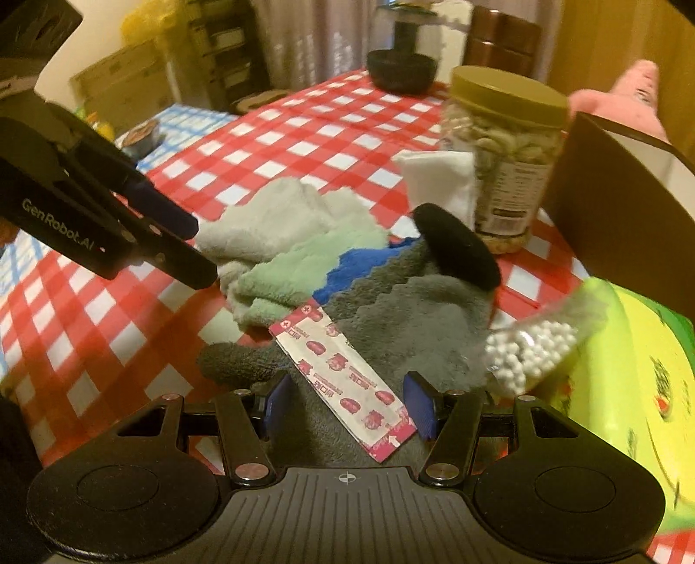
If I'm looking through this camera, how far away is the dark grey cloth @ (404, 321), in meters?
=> 0.189 meters.
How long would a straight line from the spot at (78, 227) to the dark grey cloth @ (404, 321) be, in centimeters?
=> Approximately 17.0 centimeters.
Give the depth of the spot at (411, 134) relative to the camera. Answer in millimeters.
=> The depth is 374 millimeters.
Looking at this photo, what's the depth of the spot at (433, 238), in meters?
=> That's 0.208 meters.
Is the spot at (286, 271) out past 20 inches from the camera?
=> nope
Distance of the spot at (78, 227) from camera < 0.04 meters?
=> nope
